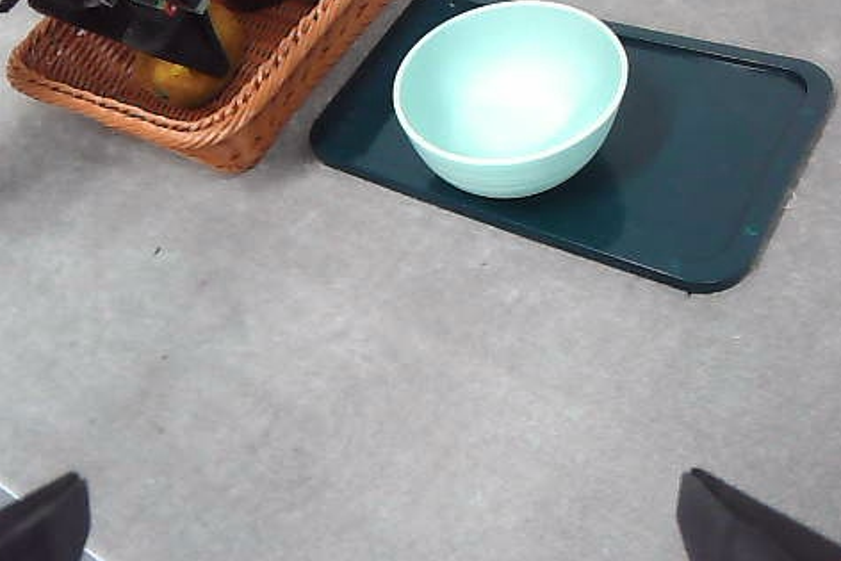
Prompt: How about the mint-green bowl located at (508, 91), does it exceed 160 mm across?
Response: No

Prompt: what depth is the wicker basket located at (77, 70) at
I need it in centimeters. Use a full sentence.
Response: The estimated depth of the wicker basket located at (77, 70) from the camera is 53.8 cm.

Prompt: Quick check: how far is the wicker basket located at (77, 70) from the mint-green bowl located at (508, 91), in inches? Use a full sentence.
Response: Measured point to point, the wicker basket located at (77, 70) and the mint-green bowl located at (508, 91) are 11.3 in apart.

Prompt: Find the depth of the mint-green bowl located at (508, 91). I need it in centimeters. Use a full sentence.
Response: The distance between the lens and the mint-green bowl located at (508, 91) is 46.8 cm.

